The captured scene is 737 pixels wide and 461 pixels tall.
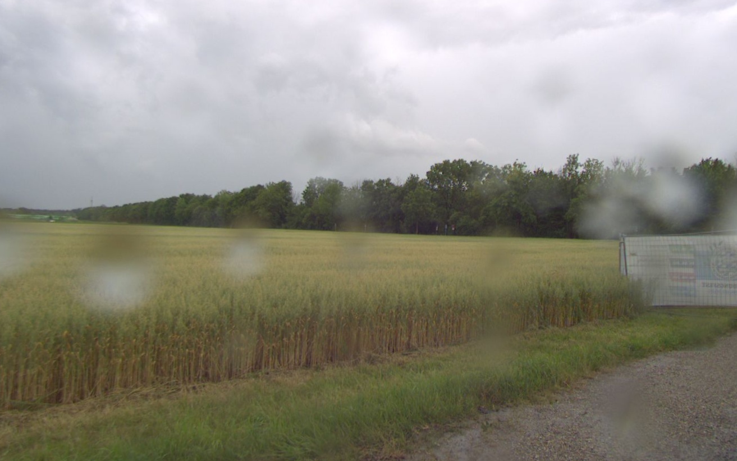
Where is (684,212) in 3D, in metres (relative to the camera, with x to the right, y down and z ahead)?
(44.77, -2.46, 78.09)

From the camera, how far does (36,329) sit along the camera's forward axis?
5.66 m

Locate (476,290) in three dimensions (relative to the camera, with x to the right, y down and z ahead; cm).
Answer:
(194, 104, 992)

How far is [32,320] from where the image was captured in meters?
5.88

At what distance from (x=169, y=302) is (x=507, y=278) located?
7.14 meters

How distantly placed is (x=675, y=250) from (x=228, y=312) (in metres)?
11.7

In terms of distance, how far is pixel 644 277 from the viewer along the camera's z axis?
13.5m

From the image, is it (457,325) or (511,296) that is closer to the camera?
(457,325)

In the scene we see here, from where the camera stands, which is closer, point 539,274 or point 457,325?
point 457,325

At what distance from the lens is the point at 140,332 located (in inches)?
242

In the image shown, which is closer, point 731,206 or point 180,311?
point 180,311

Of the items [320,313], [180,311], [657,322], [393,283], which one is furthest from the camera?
[657,322]

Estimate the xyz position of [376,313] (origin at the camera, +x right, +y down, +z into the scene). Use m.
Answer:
(0.13, 1.22, 8.50)

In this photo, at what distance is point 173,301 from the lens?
708cm

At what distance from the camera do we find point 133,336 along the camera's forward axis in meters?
6.09

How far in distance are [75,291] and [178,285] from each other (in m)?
1.38

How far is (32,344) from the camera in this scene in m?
5.62

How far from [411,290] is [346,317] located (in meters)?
1.53

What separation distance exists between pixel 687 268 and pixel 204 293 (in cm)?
1203

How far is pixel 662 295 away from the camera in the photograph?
13.9m

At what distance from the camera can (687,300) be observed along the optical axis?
45.2 ft

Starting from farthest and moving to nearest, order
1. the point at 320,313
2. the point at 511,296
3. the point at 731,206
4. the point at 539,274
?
the point at 731,206 → the point at 539,274 → the point at 511,296 → the point at 320,313

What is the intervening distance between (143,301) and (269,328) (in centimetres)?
155
